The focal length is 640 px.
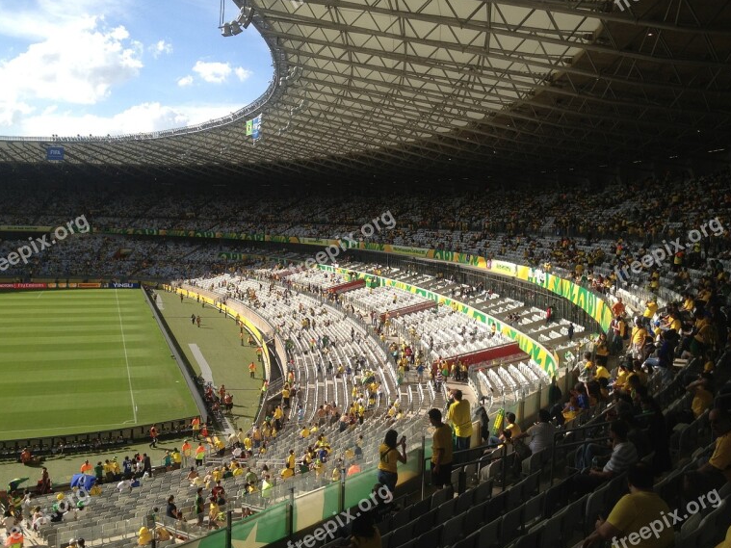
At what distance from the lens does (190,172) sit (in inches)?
2706

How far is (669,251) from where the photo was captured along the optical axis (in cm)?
2041

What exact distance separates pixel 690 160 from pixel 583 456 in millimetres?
32996

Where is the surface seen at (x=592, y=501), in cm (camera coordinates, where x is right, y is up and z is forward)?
(205, -205, 576)

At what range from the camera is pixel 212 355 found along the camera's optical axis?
34034mm

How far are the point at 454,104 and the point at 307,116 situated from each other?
10.2 m

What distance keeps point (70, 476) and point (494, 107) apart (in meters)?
21.9

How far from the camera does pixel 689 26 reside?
50.2 feet

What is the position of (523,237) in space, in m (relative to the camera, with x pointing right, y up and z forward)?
(8.52, 1.97, 34.67)

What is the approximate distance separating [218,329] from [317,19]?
26655mm

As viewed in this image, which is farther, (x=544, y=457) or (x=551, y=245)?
(x=551, y=245)

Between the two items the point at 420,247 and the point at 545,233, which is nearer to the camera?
the point at 545,233

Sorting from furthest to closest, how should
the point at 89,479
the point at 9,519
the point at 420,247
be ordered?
the point at 420,247, the point at 89,479, the point at 9,519

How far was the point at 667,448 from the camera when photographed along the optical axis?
652 cm

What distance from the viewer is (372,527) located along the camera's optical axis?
523cm

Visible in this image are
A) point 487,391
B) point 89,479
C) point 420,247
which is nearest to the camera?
point 89,479

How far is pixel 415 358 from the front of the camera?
26.3 m

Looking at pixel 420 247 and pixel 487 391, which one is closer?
pixel 487 391

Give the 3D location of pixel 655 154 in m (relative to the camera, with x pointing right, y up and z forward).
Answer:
(15.83, 6.52, 35.11)

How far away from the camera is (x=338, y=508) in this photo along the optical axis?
7673 millimetres

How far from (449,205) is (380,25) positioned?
30.7m

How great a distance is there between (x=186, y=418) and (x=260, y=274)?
33.4 meters

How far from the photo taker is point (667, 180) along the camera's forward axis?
3447cm
